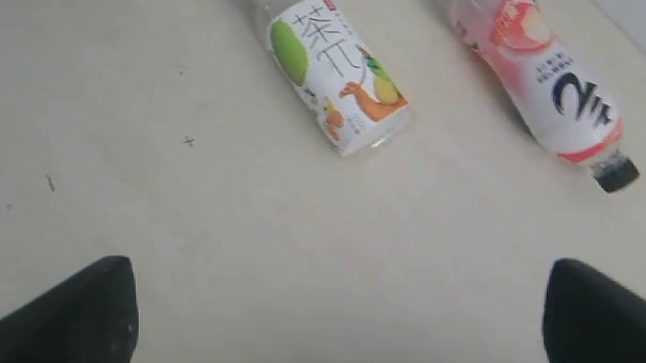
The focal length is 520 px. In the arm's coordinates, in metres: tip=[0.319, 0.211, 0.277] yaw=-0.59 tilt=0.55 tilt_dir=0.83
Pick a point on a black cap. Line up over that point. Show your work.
Black cap: pixel (615, 173)
Going straight down, the gripper lands at: (298, 262)
Gap right in the picture ≈ 0.253 m
Gap up in the picture ≈ 0.074 m
Picture right, in the arm's axes = (cos(yaw), sin(yaw)) = (cos(-0.59), sin(-0.59)) = (0.831, -0.556)
Picture up, in the arm's axes = (-sin(yaw), cos(yaw)) = (0.556, 0.831)
Move = gap right * picture right + gap up * picture up = 0.253 * (0.831, -0.556) + 0.074 * (0.556, 0.831) = (0.251, -0.079) m
Goal = tip + move = (0.319, 0.211) + (0.251, -0.079) = (0.570, 0.132) m
Distance to move = sqrt(0.251^2 + (-0.079)^2) = 0.263 m
Lined up before moving (within 0.02 m)? 0.263 >= 0.02, so no
